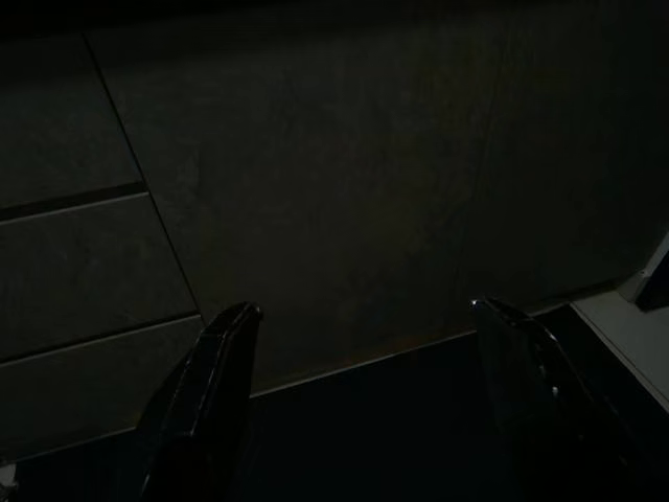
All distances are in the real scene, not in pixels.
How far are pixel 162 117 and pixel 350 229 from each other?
30.8 cm

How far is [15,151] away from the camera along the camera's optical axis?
44.8 cm

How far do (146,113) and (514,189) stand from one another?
0.565 m

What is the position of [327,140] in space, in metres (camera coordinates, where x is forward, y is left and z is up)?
(0.548, 0.016, 0.133)

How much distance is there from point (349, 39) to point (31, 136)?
1.175 feet

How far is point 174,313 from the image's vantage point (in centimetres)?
66.3

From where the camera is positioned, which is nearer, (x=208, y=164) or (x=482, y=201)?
(x=208, y=164)

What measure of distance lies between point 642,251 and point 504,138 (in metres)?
0.590

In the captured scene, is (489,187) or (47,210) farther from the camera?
(489,187)

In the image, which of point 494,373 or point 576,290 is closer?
point 494,373

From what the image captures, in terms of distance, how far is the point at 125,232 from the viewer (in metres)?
0.548

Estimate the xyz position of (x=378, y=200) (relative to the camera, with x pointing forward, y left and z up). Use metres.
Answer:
(0.637, -0.059, 0.066)

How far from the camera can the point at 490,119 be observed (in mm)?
602

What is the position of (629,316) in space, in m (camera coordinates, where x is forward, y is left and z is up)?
(1.012, -0.698, -0.176)

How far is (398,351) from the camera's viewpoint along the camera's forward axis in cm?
94.4

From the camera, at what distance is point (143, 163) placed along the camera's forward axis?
0.497 m

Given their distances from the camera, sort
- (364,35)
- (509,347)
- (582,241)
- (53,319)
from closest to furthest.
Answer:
(509,347)
(364,35)
(53,319)
(582,241)

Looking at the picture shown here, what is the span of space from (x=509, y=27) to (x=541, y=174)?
269mm

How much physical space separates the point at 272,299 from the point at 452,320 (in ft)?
1.377

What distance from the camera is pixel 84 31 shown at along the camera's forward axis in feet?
1.313

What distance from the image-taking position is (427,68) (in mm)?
524

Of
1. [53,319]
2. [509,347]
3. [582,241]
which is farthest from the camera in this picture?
[582,241]

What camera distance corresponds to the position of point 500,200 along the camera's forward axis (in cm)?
71.4
